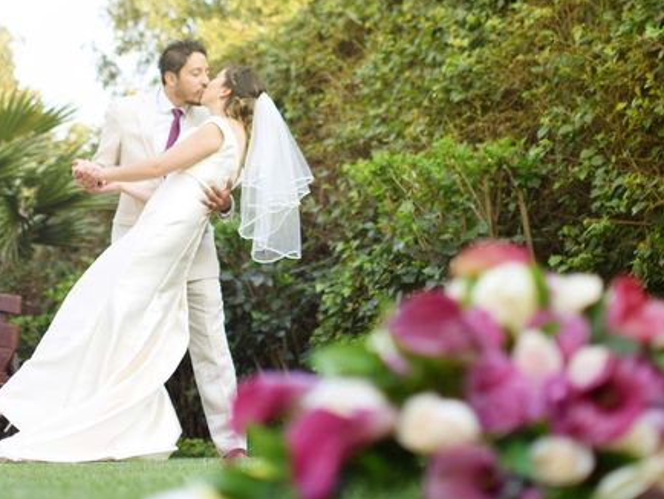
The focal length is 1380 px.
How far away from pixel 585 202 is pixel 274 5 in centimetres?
1461

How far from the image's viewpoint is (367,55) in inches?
379

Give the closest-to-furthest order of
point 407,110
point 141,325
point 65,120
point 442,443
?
point 442,443, point 141,325, point 407,110, point 65,120

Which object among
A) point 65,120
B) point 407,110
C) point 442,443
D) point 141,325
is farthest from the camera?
point 65,120

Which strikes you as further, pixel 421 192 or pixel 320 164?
pixel 320 164

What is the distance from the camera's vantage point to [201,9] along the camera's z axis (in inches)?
936

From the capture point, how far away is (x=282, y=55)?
10749mm

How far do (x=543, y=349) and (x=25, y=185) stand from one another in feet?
29.3

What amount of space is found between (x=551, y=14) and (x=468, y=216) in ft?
3.94

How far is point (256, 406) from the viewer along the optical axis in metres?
2.28

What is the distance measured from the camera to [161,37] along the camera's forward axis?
23907 mm

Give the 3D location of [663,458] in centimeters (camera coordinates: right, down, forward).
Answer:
(55, 34, 230)

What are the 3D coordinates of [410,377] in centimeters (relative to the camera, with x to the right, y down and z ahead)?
(13, 21, 229)

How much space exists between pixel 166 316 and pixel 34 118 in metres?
4.55

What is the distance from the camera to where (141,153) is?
7368 mm

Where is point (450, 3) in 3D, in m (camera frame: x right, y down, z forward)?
(0.75, -1.54, 8.66)

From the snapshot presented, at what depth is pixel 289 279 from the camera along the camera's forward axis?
946 centimetres

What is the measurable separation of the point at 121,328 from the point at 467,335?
14.9 feet

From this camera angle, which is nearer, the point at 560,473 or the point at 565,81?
the point at 560,473

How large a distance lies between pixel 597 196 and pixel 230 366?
2022 mm

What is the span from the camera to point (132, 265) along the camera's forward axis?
672 centimetres

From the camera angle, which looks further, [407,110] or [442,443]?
[407,110]

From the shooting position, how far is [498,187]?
24.2 ft
